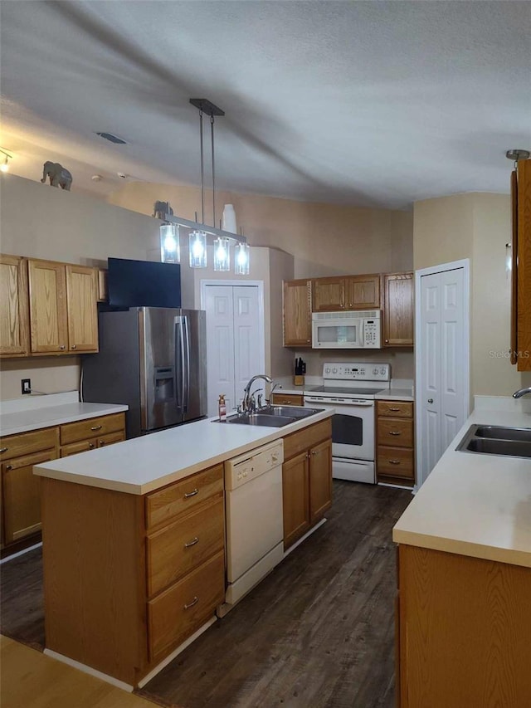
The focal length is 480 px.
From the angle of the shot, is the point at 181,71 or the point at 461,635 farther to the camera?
the point at 181,71

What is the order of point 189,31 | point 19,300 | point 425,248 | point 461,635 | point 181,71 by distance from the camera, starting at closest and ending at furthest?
point 461,635
point 189,31
point 181,71
point 19,300
point 425,248

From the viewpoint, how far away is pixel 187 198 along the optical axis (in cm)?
543

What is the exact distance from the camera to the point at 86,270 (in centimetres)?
403

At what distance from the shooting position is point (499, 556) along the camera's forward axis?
1240mm

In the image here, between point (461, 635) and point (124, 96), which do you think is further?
point (124, 96)

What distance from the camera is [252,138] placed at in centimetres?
311

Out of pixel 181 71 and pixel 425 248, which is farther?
pixel 425 248

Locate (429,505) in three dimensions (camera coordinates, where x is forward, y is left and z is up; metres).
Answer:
(1.56, -0.54, -0.50)

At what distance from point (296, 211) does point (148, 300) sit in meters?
2.12

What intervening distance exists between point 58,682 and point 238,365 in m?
3.33

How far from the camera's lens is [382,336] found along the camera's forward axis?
4.71 m

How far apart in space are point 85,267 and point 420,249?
9.49 feet

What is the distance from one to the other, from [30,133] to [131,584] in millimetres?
3489

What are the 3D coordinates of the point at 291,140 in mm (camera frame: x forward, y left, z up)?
(2990, -164, 1341)

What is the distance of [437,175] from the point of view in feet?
10.7

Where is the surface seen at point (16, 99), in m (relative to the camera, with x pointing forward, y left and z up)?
(3.01, 1.58, 1.61)

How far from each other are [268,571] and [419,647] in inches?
61.6

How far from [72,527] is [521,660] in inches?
66.8

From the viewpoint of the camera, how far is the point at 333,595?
2.64 metres

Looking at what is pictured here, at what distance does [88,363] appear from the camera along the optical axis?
4.18m

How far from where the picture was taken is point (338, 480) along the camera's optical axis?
184 inches

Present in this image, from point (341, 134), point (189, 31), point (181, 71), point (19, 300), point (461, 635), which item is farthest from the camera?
point (19, 300)
